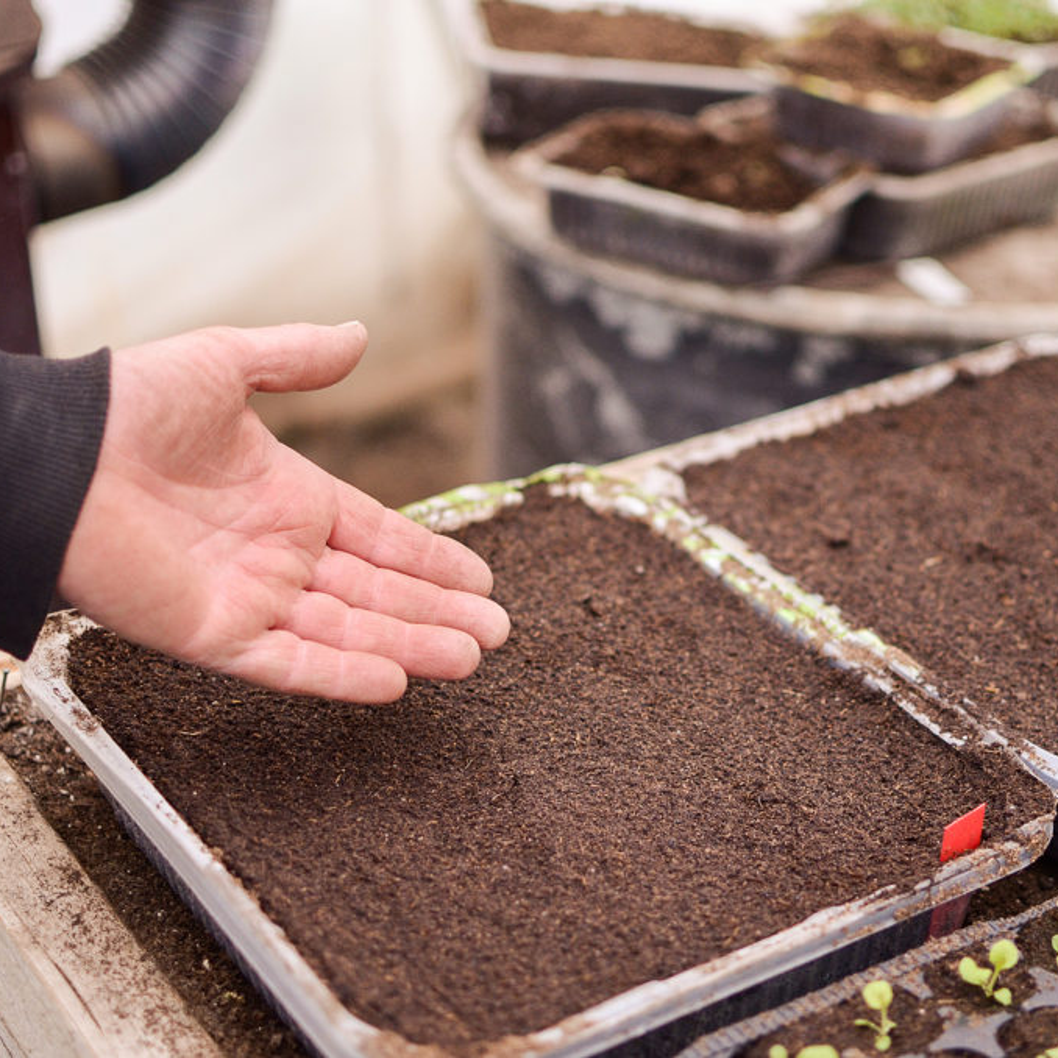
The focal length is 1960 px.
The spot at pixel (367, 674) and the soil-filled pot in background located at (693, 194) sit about 52.4cm from each other.
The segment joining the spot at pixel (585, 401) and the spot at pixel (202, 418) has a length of 56.5cm.
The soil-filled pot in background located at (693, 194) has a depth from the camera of 109.9cm.
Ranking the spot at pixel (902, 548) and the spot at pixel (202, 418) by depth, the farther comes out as the spot at pixel (902, 548).
